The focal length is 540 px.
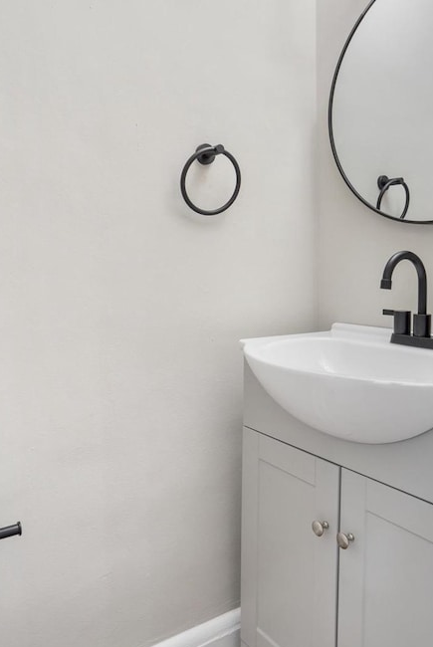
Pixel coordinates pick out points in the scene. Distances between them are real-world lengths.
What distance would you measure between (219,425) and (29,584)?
0.57m

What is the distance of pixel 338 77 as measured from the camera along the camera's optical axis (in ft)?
4.86

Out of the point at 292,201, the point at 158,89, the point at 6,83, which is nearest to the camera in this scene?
the point at 6,83

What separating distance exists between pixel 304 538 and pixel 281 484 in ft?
0.40

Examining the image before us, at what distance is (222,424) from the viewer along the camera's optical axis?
149 cm

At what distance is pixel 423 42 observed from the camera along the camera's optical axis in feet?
4.13

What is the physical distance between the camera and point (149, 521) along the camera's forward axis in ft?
4.53

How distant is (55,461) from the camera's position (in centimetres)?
124

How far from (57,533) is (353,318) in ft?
3.06

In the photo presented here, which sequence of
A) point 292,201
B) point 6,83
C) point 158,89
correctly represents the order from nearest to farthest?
point 6,83
point 158,89
point 292,201

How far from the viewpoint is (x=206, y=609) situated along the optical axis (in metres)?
1.49

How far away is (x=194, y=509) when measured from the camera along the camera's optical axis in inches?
57.4

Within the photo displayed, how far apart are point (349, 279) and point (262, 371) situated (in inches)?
21.8

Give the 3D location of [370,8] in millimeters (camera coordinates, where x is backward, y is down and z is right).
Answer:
(-1376, -839, 411)

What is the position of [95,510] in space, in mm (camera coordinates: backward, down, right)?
(-1299, 436, -284)

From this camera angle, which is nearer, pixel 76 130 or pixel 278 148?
pixel 76 130

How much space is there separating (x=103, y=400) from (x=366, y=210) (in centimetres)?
86

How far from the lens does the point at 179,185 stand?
1361mm

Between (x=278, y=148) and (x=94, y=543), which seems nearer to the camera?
(x=94, y=543)

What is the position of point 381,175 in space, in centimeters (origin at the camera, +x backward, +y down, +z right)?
(-139, -39, 44)

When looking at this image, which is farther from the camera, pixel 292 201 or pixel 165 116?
pixel 292 201

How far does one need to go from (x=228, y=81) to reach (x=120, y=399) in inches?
34.8

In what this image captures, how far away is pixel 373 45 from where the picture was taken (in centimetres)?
138
